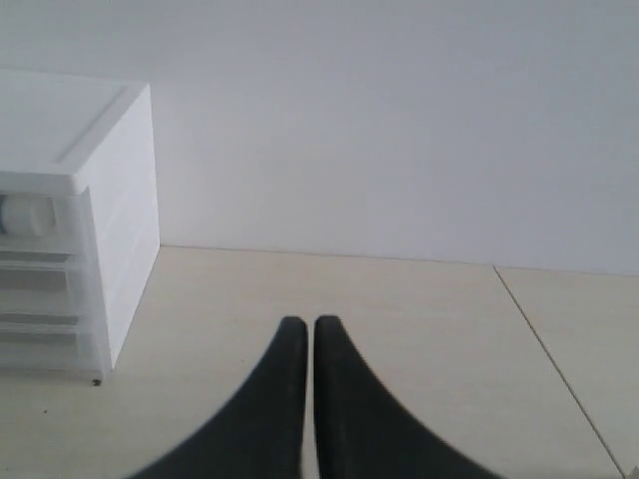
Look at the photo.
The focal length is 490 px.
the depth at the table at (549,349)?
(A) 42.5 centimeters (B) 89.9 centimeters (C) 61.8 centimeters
C
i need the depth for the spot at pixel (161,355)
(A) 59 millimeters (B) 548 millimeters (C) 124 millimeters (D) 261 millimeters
B
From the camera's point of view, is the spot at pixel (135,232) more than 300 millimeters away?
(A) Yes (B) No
A
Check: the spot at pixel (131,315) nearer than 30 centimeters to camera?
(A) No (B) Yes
A
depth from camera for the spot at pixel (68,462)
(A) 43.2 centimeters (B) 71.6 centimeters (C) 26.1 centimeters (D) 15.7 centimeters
A
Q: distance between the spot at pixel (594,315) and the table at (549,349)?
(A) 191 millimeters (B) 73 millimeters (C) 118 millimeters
C
